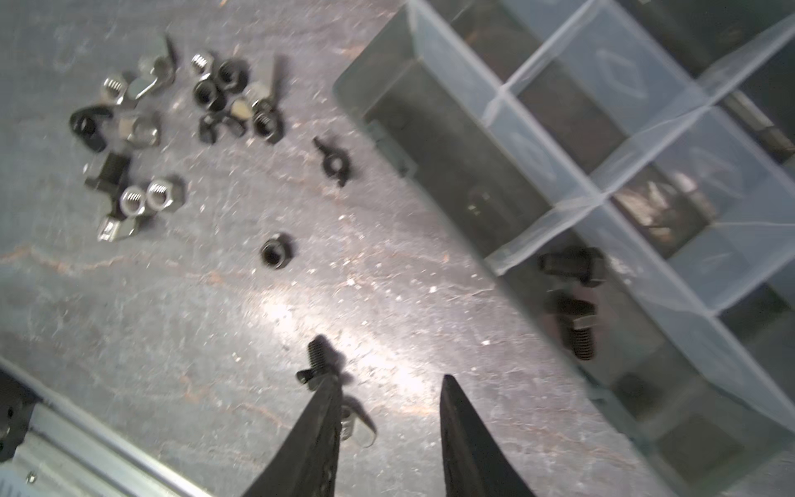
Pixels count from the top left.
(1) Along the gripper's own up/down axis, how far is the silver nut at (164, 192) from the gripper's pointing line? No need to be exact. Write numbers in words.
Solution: Up: sixteen millimetres
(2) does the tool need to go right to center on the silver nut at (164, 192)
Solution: No
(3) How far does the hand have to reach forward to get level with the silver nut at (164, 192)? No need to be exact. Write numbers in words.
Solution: One hundred sixty-six millimetres
